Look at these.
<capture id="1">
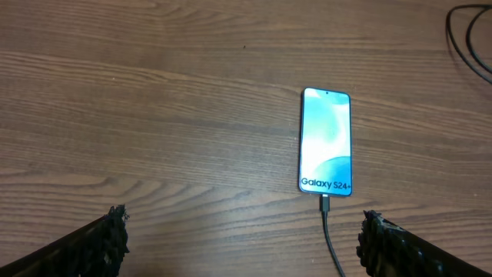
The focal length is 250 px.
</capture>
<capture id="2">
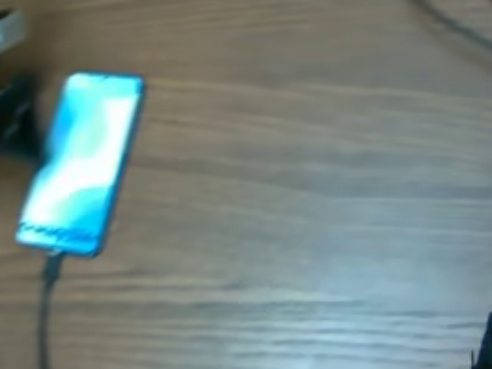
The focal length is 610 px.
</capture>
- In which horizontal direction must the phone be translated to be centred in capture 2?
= right
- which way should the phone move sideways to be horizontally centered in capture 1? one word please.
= left
